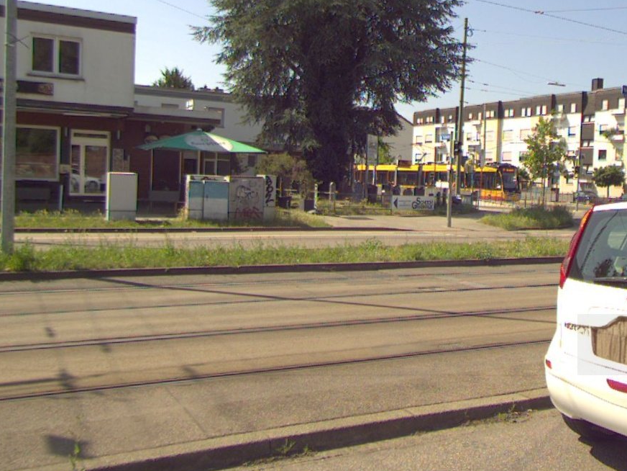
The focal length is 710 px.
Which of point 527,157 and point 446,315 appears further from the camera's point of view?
point 527,157

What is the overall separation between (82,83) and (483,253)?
18.5 meters

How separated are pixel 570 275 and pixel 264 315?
418 centimetres

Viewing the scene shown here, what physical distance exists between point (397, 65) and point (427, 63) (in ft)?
5.18

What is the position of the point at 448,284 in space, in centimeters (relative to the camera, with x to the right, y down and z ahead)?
(196, 69, 1012)

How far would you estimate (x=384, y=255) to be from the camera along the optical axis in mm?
12452

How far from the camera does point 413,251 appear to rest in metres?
12.8

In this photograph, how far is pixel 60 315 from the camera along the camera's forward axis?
24.5ft

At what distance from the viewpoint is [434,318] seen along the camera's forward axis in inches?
303

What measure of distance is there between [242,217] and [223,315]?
15.6 meters

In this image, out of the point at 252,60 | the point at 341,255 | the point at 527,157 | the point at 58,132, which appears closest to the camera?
the point at 341,255

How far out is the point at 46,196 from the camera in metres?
27.7

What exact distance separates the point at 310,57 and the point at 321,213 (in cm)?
1361

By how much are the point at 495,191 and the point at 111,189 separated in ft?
147

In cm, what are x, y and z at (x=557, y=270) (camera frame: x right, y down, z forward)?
(145, 20, 410)

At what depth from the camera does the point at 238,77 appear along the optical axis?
36.3 m

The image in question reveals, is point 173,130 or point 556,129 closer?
point 173,130

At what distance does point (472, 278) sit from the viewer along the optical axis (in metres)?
10.8

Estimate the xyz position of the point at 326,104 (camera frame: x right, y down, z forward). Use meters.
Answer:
(0.70, -6.58, 37.05)

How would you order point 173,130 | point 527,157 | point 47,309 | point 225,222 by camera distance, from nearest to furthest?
point 47,309 < point 225,222 < point 173,130 < point 527,157

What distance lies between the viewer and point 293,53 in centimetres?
3584

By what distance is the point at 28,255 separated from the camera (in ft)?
34.7
